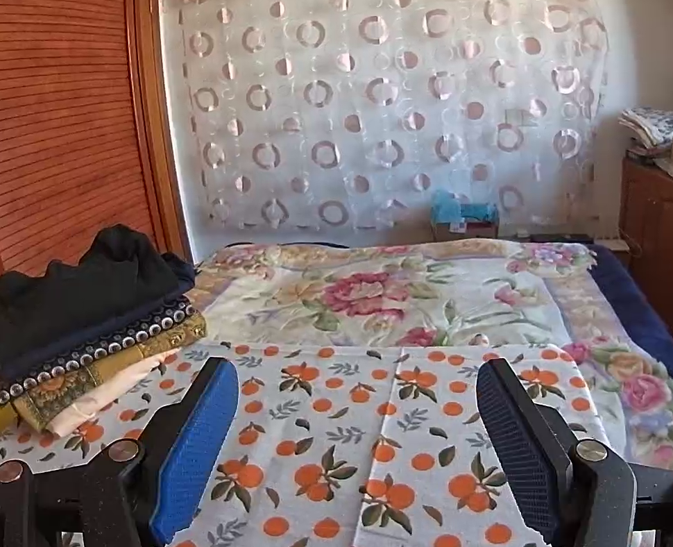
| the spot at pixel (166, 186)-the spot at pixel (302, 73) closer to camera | The spot at pixel (166, 186). |
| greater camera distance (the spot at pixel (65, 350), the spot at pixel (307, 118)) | The spot at pixel (307, 118). |
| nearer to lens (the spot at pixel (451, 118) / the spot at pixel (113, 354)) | The spot at pixel (113, 354). |
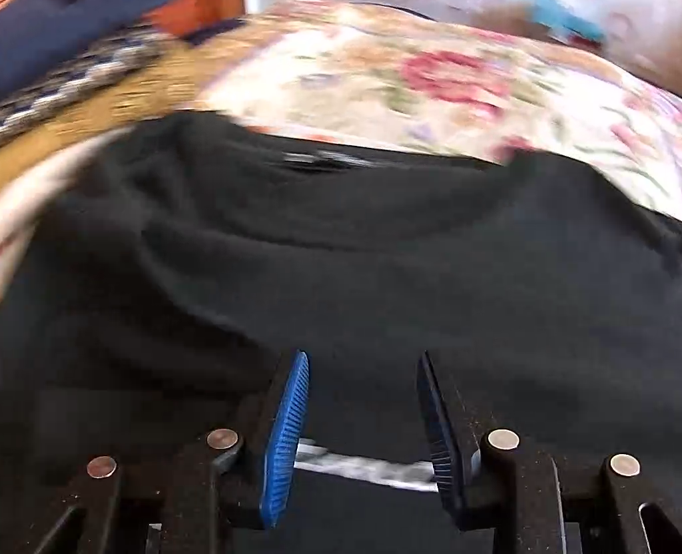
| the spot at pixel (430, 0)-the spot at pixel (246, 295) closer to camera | The spot at pixel (246, 295). |
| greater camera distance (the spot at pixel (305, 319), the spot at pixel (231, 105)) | The spot at pixel (231, 105). |
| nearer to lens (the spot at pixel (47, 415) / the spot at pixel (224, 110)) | The spot at pixel (47, 415). |
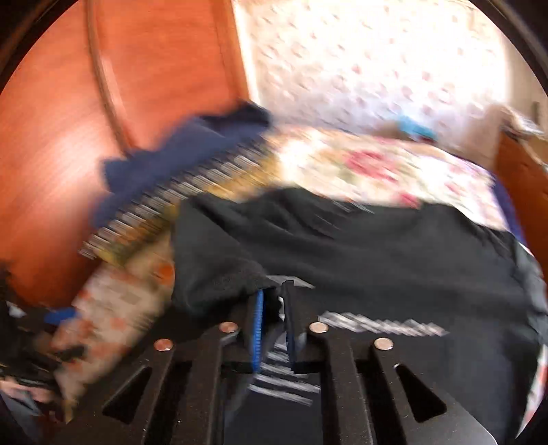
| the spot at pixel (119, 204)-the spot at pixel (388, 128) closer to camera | The spot at pixel (119, 204). |
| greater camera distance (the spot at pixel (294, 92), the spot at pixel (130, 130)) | The spot at pixel (294, 92). |
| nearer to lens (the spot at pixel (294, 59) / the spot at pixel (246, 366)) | The spot at pixel (246, 366). |
